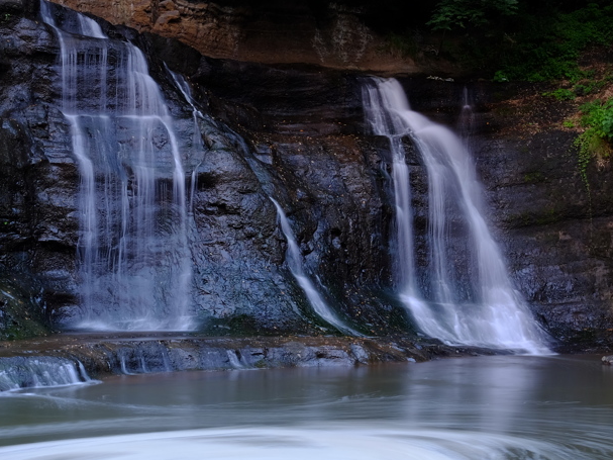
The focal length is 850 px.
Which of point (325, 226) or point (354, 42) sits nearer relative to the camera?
point (325, 226)

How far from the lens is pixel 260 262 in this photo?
1245 centimetres

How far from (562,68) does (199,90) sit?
8.84m

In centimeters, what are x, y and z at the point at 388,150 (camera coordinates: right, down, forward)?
(152, -149, 1601)

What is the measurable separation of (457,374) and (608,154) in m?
8.60

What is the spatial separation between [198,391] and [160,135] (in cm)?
702

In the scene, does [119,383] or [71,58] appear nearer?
[119,383]

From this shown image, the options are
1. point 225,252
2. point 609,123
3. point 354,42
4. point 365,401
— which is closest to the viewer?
point 365,401

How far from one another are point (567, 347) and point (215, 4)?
10646 millimetres

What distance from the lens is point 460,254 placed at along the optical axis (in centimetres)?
1555

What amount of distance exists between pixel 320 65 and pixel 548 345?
29.0 feet

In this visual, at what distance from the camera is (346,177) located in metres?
15.0

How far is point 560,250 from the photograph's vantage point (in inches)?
616

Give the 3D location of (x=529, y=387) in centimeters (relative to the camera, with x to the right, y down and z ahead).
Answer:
(206, 146, 791)

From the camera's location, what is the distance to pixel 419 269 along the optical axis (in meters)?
15.1

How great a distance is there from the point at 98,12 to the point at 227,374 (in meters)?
11.1

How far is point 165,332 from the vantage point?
1079 centimetres

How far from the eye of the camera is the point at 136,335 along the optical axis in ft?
32.7

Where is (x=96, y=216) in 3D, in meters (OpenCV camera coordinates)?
(-3.14, -0.20, 12.51)

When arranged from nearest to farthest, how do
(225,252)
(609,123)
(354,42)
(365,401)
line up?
(365,401)
(225,252)
(609,123)
(354,42)

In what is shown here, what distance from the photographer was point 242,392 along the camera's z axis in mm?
7176

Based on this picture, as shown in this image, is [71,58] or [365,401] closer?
[365,401]

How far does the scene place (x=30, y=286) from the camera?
11.7 metres
